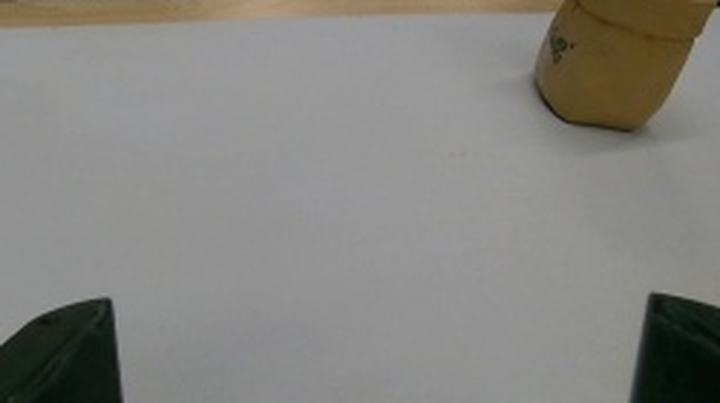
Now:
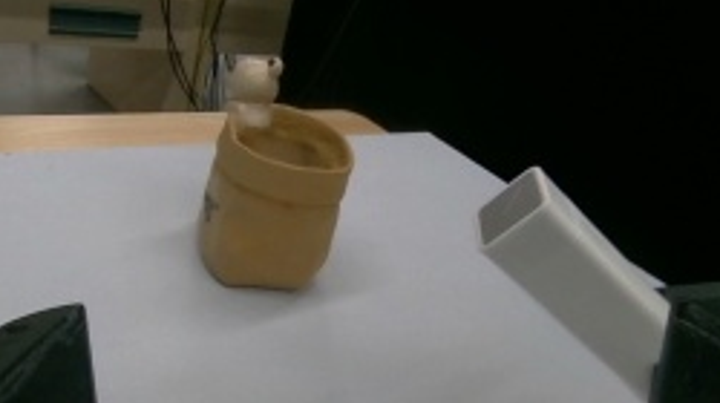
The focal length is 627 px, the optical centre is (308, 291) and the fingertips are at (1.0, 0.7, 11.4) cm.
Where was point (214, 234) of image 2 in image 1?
[564, 72]
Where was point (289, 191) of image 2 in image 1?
[655, 22]
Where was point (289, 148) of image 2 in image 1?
out of view
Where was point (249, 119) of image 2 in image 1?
out of view
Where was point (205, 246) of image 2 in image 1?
[550, 86]
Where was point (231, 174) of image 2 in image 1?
[593, 9]
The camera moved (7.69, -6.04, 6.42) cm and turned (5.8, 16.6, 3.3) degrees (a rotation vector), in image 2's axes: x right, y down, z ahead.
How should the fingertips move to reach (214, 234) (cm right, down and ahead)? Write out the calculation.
In image 1: (564, 72)
Lens distortion: small
Without the rotation = (564, 72) rotated by (-5.8, -16.6, -3.3) degrees = (356, 145)
Parallax in x = 356 − 214 = 142 px
Pixels from centre = 356 − 308 = 48 px
Depth = (focal length × move right − pixels from centre × move ahead) ÷ parallax = (627 × 7.69 − 48 × 6.42) ÷ 142 = (4821.63 − 308.16) ÷ 142 = 4513.47 ÷ 142 = 31.8 cm
Right of the camera = (x − centre x) × depth ÷ focal length = (214 − 308) × 31.8 ÷ 627 = -4.8 cm
Down from the camera = (y − centre y) × depth ÷ focal length = (234 − 291) × 31.8 ÷ 627 = -2.9 cm
Offset = (right, down, depth) − fingertips = (-4.8, -2.9, 31.8) − (1.0, 0.7, 11.4) = (-5.8, -3.6, 20.4) cm
Between the fingers? no
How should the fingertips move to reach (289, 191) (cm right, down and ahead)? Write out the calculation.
In image 1: (655, 22)
Lens distortion: small
Without the rotation = (655, 22) rotated by (-5.8, -16.6, -3.3) degrees = (426, 105)
Parallax in x = 426 − 289 = 137 px
Pixels from centre = 426 − 308 = 118 px
Depth = (focal length × move right − pixels from centre × move ahead) ÷ parallax = (627 × 7.69 − 118 × 6.42) ÷ 137 = (4821.63 − 757.56) ÷ 137 = 4064.07 ÷ 137 = 29.7 cm
Right of the camera = (x − centre x) × depth ÷ focal length = (289 − 308) × 29.7 ÷ 627 = -0.9 cm
Down from the camera = (y − centre y) × depth ÷ focal length = (191 − 291) × 29.7 ÷ 627 = -4.7 cm
Offset = (right, down, depth) − fingertips = (-0.9, -4.7, 29.7) − (1.0, 0.7, 11.4) = (-1.9, -5.4, 18.3) cm
Between the fingers? no
